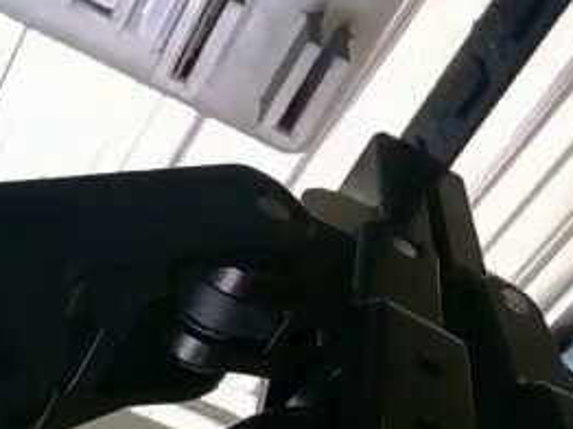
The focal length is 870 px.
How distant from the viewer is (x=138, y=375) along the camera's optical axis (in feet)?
0.347

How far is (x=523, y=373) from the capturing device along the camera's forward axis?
0.105 meters

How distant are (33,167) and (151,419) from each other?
12.8 cm

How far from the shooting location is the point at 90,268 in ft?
0.295

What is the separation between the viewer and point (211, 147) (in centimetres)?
31.3

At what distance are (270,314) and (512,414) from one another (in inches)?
1.27

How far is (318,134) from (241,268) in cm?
20.3

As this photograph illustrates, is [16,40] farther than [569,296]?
No

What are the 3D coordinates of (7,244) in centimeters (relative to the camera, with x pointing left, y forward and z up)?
(2.7, 8.8, -0.3)

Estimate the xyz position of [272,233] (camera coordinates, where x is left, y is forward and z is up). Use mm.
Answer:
(2, 108, -2)

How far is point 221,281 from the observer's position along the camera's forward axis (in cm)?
10.6

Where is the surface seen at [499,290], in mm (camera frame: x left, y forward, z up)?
(-32, 125, -11)

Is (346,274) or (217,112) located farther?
(217,112)

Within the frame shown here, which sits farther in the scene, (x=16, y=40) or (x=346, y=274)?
(x=16, y=40)

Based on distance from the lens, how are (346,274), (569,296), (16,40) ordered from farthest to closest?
(569,296) > (16,40) > (346,274)

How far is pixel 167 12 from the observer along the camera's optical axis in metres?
0.275

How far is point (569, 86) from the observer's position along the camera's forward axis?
0.293 meters

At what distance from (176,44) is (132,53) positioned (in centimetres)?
1.6

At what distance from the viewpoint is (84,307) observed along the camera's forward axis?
0.091 m

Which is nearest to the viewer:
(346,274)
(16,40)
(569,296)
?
(346,274)

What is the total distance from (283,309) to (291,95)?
0.176 meters

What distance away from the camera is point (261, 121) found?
28.8 cm

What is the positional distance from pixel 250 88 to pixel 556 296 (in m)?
0.151
